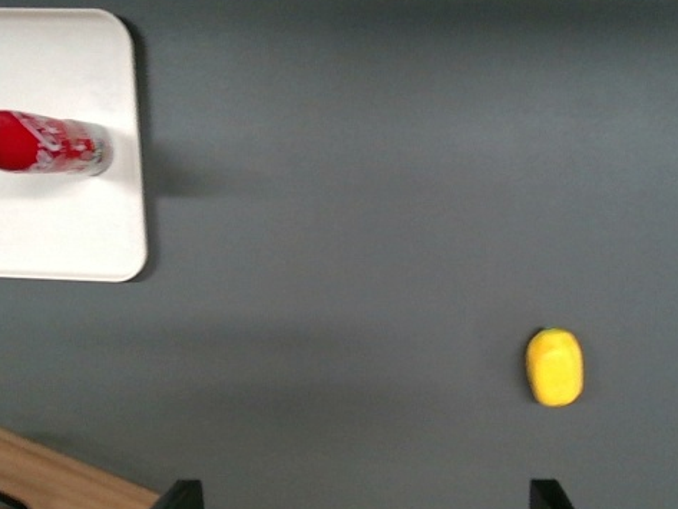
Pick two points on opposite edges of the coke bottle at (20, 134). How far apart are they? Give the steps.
Physical span ~ 4.9 cm
Edges: (14, 172), (24, 114)
Span in the image = sqrt((24 - 14)**2 + (172 - 114)**2) = 59 px
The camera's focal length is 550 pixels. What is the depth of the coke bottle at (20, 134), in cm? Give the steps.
Depth = focal length * physical span / span in the image = 550 * 4.9 / 59 = 45.7 cm
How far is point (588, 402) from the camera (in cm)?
57.6
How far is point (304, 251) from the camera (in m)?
0.565
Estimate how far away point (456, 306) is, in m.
0.565
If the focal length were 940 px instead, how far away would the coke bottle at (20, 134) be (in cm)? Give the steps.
Depth = focal length * physical span / span in the image = 940 * 4.9 / 59 = 78.1 cm
